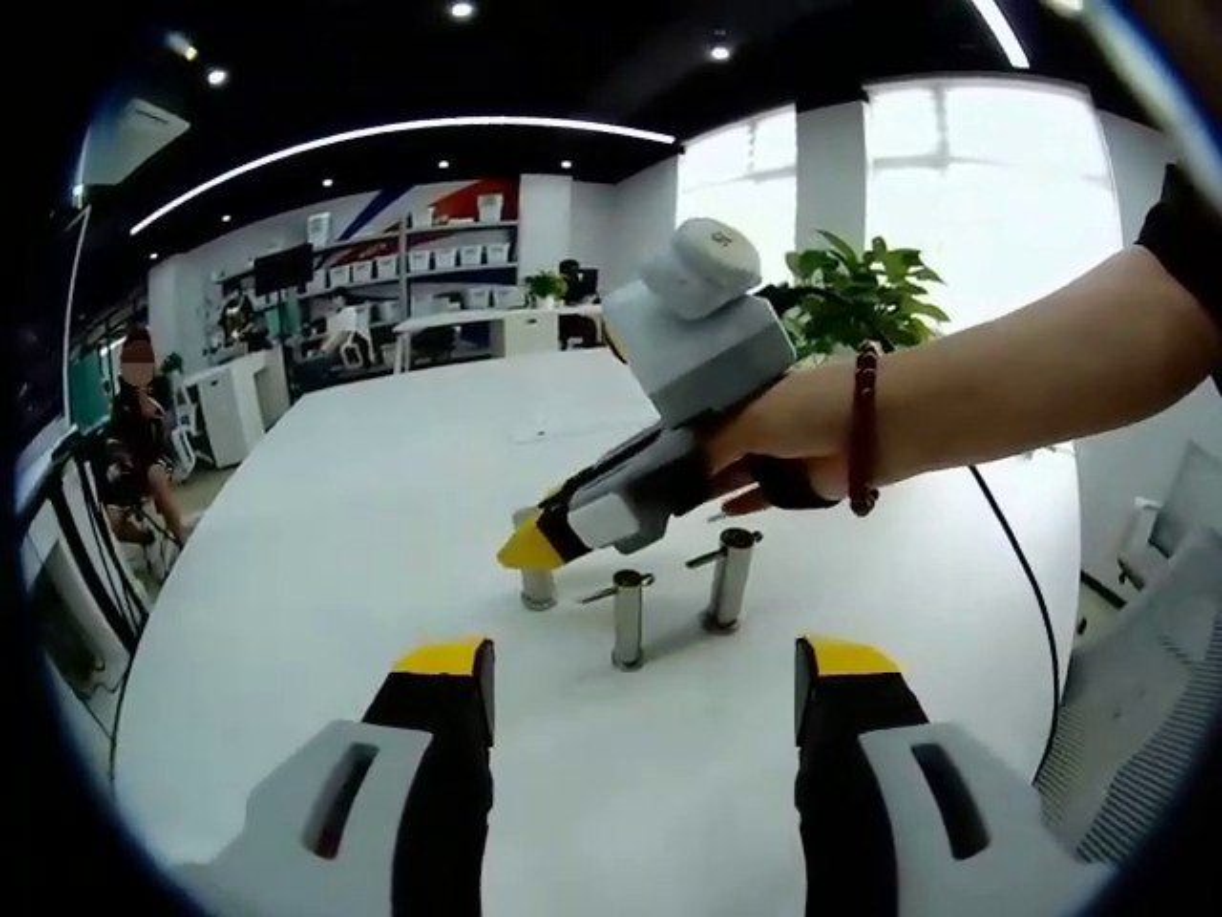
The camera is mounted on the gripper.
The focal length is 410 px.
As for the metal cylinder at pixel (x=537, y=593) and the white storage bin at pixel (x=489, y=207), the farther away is the white storage bin.
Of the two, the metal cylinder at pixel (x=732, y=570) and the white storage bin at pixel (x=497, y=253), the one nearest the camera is the metal cylinder.
